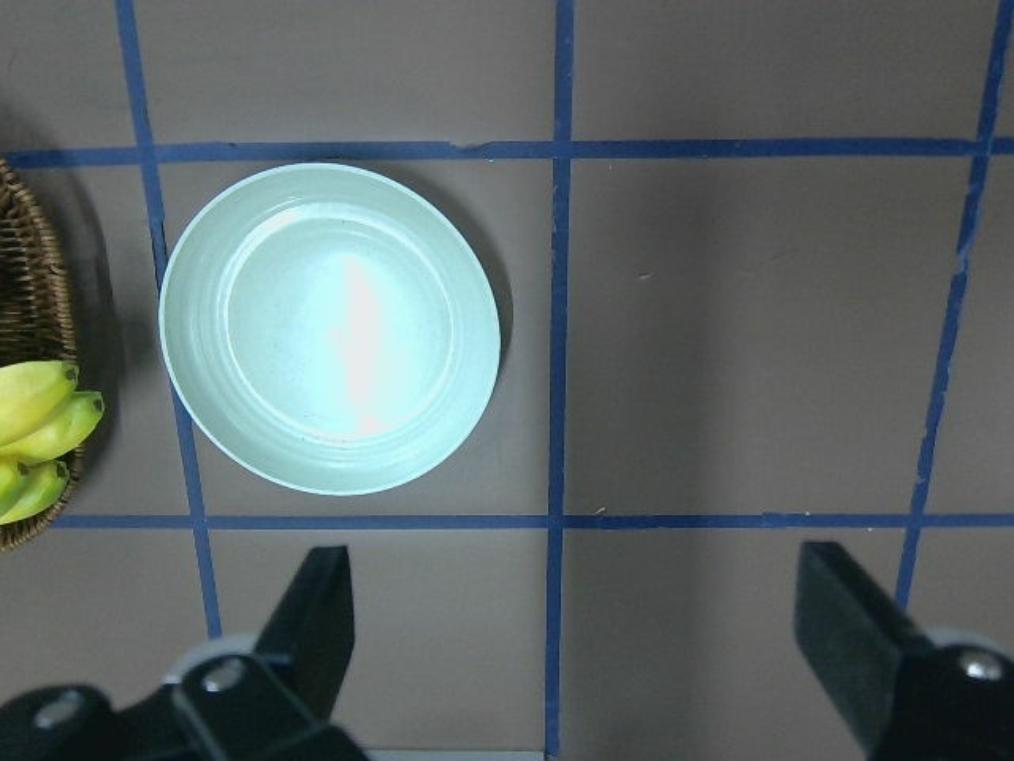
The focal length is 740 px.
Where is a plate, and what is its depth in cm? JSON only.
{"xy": [328, 328], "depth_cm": 44.8}
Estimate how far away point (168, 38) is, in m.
0.41
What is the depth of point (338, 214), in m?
0.42
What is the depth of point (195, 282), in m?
0.43
